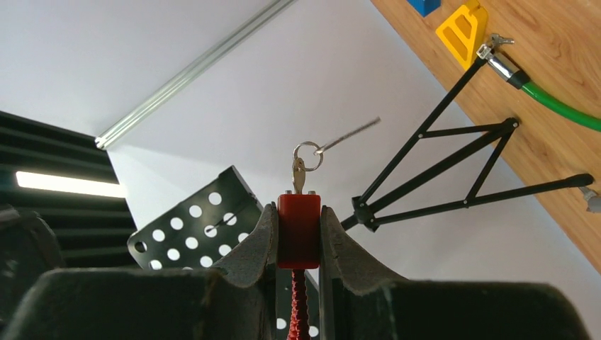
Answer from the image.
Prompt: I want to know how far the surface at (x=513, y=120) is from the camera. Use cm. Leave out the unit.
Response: 49.2

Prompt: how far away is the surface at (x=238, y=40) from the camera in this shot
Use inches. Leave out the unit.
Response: 36.0

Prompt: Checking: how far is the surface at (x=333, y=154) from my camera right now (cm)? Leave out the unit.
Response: 78.4

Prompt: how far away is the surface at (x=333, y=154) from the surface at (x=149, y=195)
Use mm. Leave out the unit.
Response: 587

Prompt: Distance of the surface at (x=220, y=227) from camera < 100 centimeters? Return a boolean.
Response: True

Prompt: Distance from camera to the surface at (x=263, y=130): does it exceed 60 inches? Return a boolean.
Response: False

